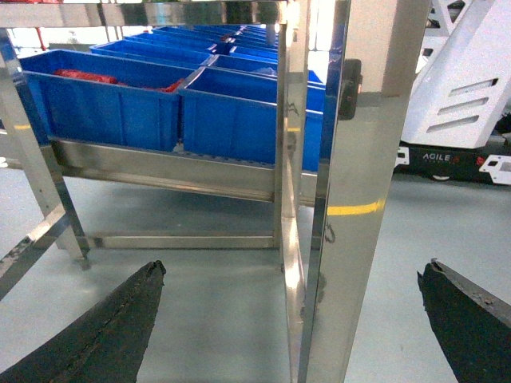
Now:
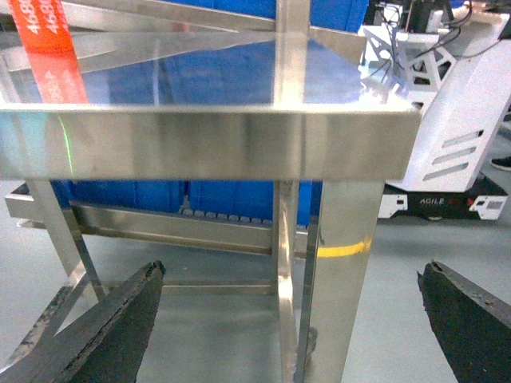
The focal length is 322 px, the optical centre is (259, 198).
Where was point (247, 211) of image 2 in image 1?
[248, 153]
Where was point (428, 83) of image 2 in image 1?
[437, 26]
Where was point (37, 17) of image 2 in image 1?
out of view
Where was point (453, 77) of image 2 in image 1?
[466, 20]
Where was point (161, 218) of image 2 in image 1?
[152, 156]
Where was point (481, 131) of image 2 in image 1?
[496, 79]
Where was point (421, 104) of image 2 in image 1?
[431, 50]
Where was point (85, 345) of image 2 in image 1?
on the gripper
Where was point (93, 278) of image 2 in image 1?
[76, 224]
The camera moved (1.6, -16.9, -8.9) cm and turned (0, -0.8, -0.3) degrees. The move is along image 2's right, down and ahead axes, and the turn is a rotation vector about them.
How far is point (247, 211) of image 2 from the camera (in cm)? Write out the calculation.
In image 1: (248, 153)
Lens distortion: small
With the camera's turn undone = (248, 153) rotated by (0, 0.8, 0.3) degrees = (253, 153)
Disparity in y = 153 − 211 = -58 px
Pixels from centre = 153 − 198 = -45 px
Depth = (focal length × move down − pixels from centre × move ahead) / disparity = (322 × (-16.9) − (-45) × (-8.9)) / (-58) = (-5441.8 − 400.5) / (-58) = -5842.3 / (-58) = 100.7 cm
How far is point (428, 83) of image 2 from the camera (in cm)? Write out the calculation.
In image 1: (437, 26)
Lens distortion: small
With the camera's turn undone = (437, 26) rotated by (0, 0.8, 0.3) degrees = (444, 26)
Disparity in y = 26 − 83 = -57 px
Pixels from centre = 26 − 198 = -172 px
Depth = (focal length × move down − pixels from centre × move ahead) / disparity = (322 × (-16.9) − (-172) × (-8.9)) / (-57) = (-5441.8 − 1530.8) / (-57) = -6972.6 / (-57) = 122.3 cm
